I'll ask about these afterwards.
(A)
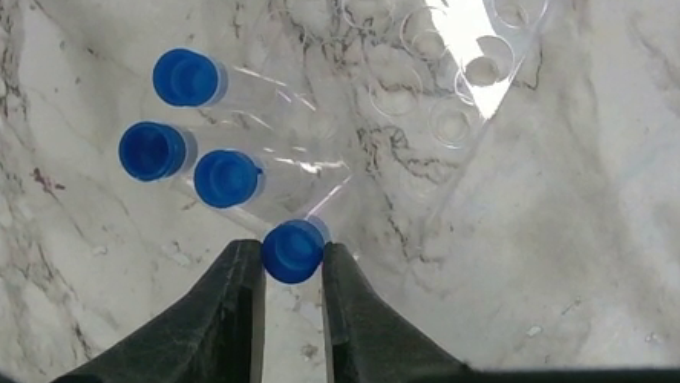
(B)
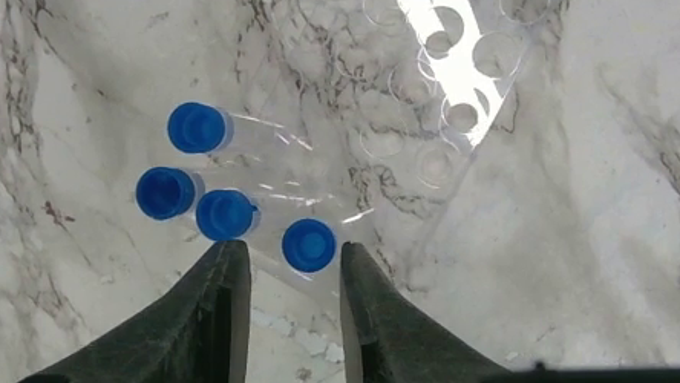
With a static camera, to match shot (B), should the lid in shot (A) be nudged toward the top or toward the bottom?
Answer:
toward the bottom
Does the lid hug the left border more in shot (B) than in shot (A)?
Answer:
no
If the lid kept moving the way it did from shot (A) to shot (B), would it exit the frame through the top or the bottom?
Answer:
the bottom
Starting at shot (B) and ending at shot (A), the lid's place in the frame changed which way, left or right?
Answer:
left
